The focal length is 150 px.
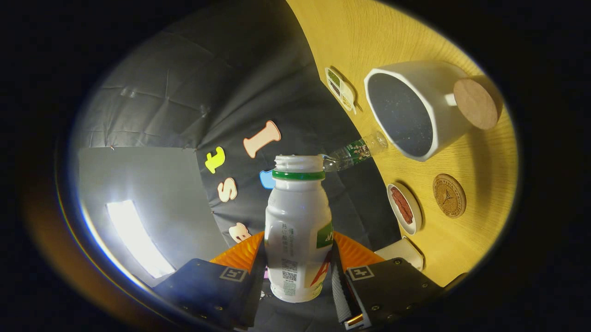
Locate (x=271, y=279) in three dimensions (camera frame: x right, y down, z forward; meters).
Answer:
(-0.027, 0.116, 0.106)

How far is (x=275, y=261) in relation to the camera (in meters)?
0.098

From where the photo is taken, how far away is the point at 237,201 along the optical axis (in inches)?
41.24

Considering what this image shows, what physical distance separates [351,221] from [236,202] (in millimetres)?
819

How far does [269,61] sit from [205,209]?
1583 millimetres

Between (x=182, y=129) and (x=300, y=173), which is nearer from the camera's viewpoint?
(x=300, y=173)

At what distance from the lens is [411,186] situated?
11.49 inches

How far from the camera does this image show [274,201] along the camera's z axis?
0.098 metres

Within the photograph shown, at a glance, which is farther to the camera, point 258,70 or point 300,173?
point 258,70

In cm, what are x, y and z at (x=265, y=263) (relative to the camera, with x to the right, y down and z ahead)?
(-2.9, 8.7, 10.1)

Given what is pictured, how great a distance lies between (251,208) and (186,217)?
0.877 metres

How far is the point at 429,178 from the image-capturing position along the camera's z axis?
18.2 centimetres

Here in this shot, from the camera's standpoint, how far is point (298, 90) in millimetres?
805

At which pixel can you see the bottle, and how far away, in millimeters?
[298, 230], 89 millimeters

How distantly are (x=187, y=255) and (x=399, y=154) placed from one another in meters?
1.904

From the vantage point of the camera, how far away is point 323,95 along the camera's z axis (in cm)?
78.3

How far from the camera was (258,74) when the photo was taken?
705mm

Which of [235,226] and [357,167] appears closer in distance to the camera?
[357,167]
